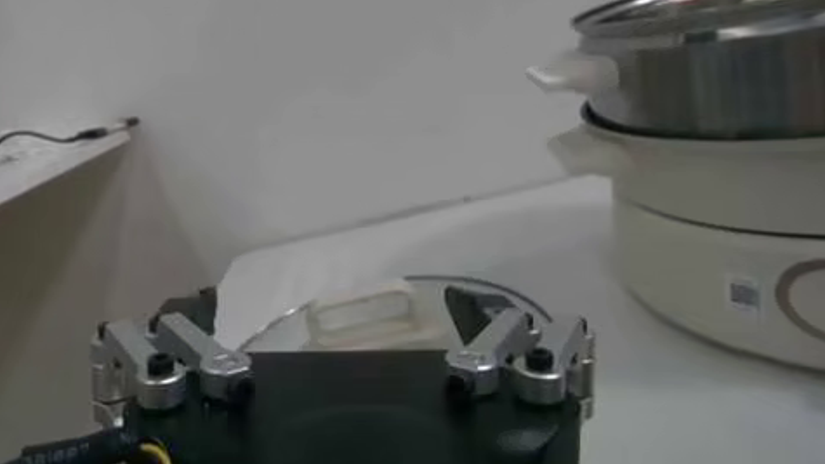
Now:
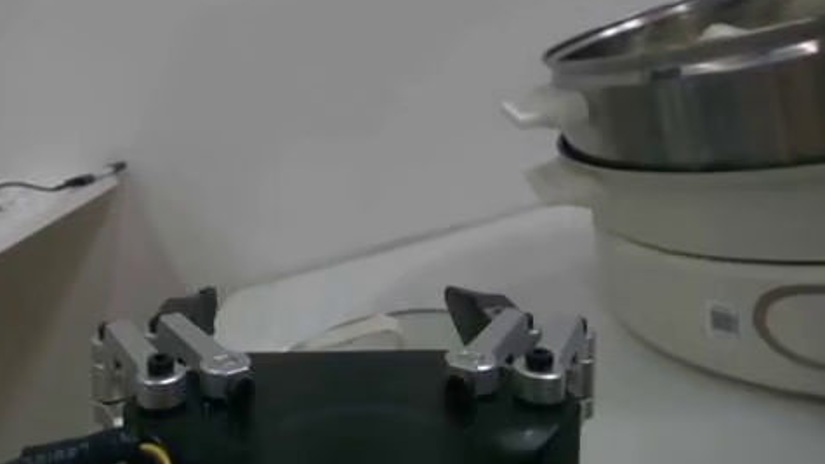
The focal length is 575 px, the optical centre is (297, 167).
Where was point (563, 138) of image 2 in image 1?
[588, 106]
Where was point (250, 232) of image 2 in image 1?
[260, 193]
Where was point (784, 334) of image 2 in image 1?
[807, 310]
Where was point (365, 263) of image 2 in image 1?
[374, 229]
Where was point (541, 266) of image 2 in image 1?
[553, 238]
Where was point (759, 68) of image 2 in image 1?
[799, 33]
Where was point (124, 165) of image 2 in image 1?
[136, 121]
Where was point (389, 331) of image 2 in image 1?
[401, 291]
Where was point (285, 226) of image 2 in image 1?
[295, 189]
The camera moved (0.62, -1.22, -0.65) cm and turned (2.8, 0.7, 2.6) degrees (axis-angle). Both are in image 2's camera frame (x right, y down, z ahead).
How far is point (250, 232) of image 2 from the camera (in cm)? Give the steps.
In image 1: (260, 193)
Lens distortion: small
Without the rotation = (260, 193) rotated by (-2.8, -0.7, -2.6) degrees = (255, 223)
Parallax in y = 223 - 232 = -9 px, too small to triangulate
Estimated depth ≈ 78.8 cm
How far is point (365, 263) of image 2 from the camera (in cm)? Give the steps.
In image 1: (374, 229)
Lens distortion: small
Without the rotation = (374, 229) rotated by (-2.8, -0.7, -2.6) degrees = (371, 254)
Parallax in y = 254 - 263 = -9 px, too small to triangulate
Estimated depth ≈ 73.7 cm
